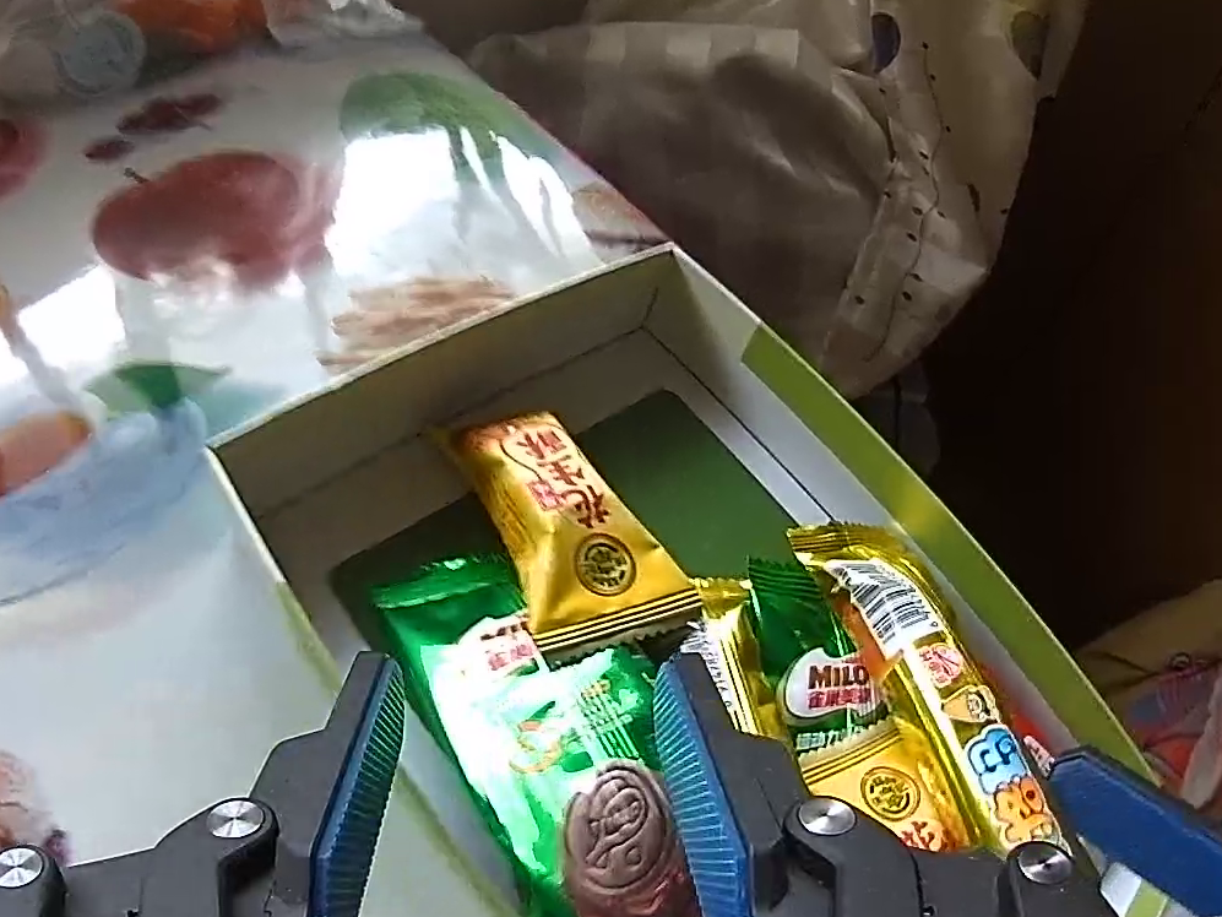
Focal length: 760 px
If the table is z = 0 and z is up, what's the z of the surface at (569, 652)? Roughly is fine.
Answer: It's 27mm up.
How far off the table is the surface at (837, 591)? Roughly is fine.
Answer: Its height is 20mm.
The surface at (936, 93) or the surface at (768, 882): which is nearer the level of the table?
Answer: The surface at (936, 93) is lower.
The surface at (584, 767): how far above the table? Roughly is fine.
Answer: Its height is 35mm.
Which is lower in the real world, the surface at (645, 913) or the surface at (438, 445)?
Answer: It's the surface at (438, 445).
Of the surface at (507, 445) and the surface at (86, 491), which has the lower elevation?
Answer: It's the surface at (86, 491).
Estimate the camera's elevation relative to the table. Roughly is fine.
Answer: It's 169mm up.
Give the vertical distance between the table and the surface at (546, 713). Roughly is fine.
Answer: Its height is 31mm.
